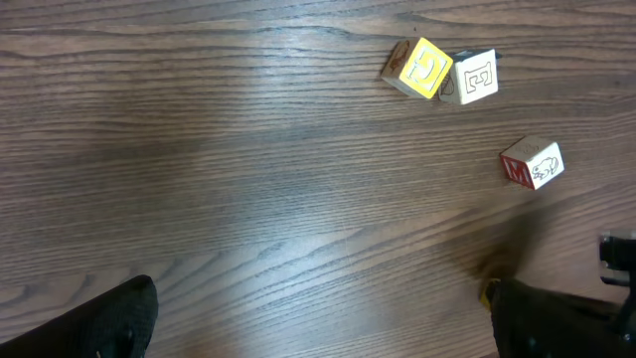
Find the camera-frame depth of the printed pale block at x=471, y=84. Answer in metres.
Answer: Roughly 0.222 metres
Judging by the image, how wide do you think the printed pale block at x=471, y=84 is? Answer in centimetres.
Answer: Roughly 3.3 centimetres
